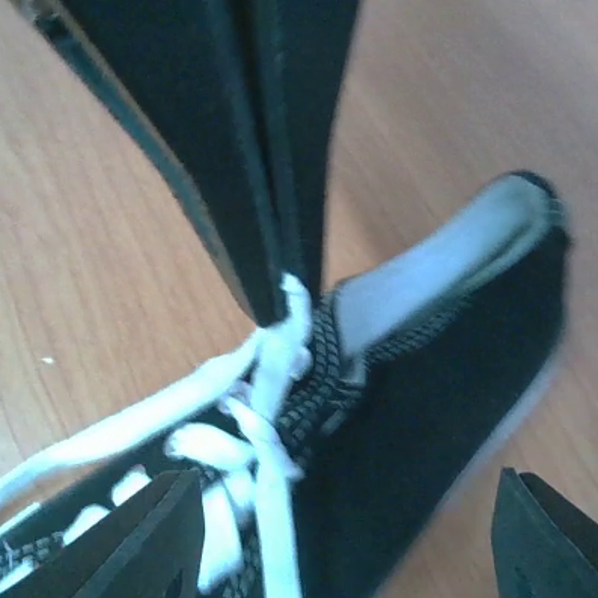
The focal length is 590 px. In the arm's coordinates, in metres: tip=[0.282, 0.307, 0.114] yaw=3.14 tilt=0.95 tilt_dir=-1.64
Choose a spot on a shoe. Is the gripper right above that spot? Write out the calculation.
Shoe: pixel (329, 434)
Where the gripper would land: (324, 545)
Offset right in the image: about -0.001 m
Offset up in the image: about 0.027 m
Image right, in the arm's axes = (cos(yaw), sin(yaw)) = (cos(3.14), sin(3.14)) = (-1.000, 0.002)
Image up, in the arm's axes = (-sin(yaw), cos(yaw)) = (-0.002, -1.000)
Move = offset right * image right + offset up * image up = -0.001 * (-1.000, 0.002) + 0.027 * (-0.002, -1.000) = (0.001, -0.027) m
Target = tip + move = (0.282, 0.307) + (0.001, -0.027) = (0.283, 0.280) m
Distance to move = sqrt(0.001^2 + (-0.027)^2) = 0.027 m
Lined up (within 0.02 m)? 0.027 >= 0.02, so no
